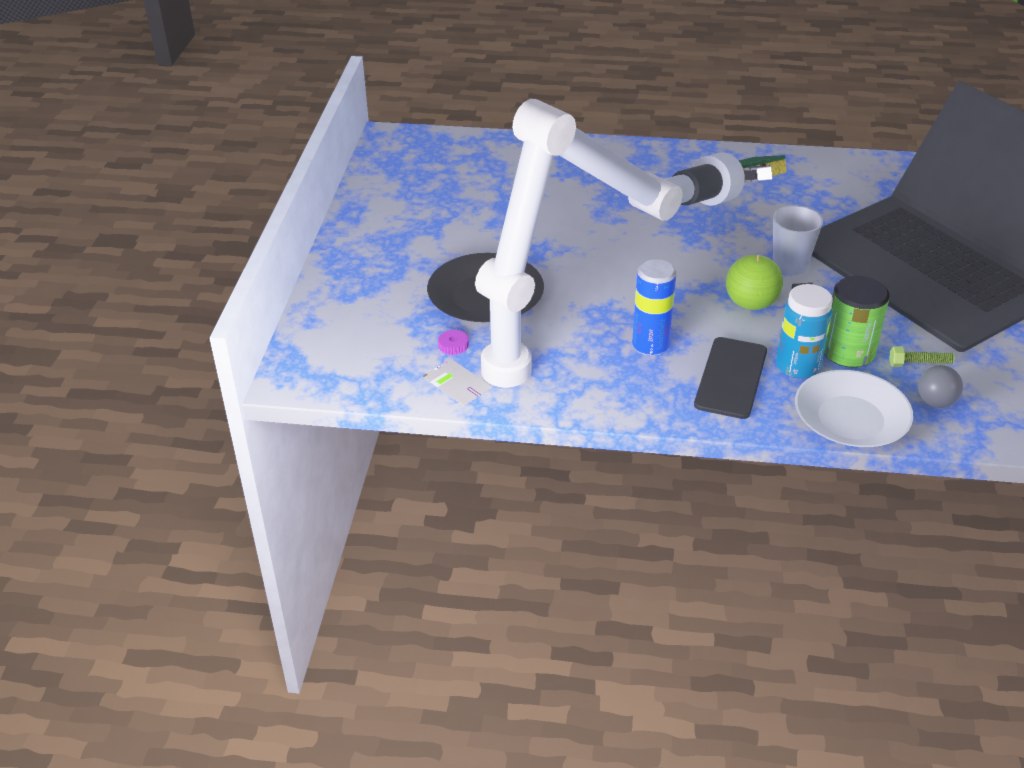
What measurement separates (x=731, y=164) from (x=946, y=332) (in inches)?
15.75

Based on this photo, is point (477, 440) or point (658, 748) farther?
point (477, 440)

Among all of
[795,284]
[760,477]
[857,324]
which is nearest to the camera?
[857,324]

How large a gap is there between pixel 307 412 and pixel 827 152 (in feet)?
3.498

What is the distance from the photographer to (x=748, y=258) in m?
1.758

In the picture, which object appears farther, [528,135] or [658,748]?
[658,748]

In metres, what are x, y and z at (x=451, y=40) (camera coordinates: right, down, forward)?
(-0.198, -1.126, 3.960)

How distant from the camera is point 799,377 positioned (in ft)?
5.445

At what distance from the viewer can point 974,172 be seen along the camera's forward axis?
74.76 inches

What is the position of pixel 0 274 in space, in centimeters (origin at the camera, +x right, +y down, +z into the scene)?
(-126.5, -27.1, 298.8)

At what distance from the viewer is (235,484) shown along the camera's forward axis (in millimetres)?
2433

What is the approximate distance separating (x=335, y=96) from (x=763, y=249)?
75.9cm

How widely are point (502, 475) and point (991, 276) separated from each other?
103.0 cm

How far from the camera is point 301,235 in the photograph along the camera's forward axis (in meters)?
1.859

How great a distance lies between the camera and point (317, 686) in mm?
2067

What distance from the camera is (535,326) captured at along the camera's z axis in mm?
1761

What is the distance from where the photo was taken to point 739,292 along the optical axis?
1749mm

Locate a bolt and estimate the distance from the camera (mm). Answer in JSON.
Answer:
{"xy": [919, 357], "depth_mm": 1675}

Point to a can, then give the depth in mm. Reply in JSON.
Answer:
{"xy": [856, 321], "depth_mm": 1628}
